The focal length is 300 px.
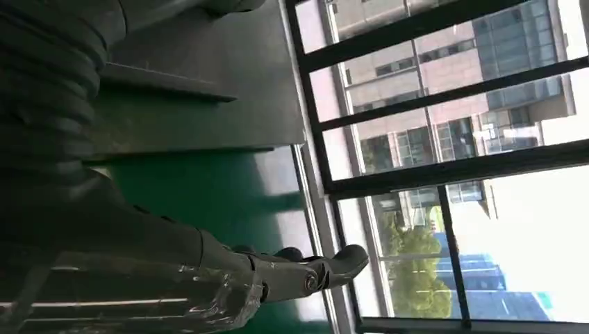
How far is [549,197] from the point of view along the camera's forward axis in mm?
2041

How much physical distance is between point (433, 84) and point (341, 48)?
0.77 meters

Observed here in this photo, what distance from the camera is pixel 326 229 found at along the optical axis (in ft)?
8.22

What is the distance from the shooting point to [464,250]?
2.26m

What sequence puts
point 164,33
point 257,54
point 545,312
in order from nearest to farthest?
point 164,33
point 257,54
point 545,312

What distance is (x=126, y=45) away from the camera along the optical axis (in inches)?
13.78

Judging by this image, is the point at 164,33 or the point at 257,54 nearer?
the point at 164,33

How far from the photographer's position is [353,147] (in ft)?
8.52

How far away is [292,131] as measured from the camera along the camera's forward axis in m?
0.81

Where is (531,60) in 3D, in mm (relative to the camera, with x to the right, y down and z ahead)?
(1626, -751, 2047)

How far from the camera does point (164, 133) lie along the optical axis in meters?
0.42

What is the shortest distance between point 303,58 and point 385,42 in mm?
674

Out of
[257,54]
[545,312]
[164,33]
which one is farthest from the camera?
[545,312]

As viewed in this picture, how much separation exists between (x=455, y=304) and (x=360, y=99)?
178.4cm

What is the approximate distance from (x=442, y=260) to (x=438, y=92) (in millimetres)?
1296

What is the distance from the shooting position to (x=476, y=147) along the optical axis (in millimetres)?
2210

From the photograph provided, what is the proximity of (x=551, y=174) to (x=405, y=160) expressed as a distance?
3.102 feet

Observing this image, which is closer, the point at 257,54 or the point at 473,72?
the point at 257,54

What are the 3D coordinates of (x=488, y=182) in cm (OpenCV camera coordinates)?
(141.7, 9.7, 218.1)

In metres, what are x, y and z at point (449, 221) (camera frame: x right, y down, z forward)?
(1.179, 0.398, 2.277)

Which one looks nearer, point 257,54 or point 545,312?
point 257,54

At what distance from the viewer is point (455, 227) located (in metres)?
2.28

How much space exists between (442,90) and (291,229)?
2.03m
